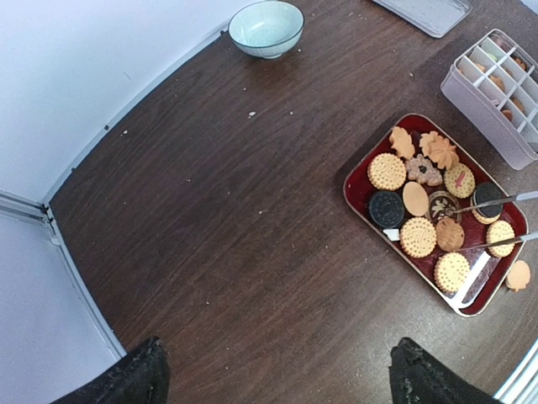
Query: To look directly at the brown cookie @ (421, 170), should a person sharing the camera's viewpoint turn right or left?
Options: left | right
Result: right
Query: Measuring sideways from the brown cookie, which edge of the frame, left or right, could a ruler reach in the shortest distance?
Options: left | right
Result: right
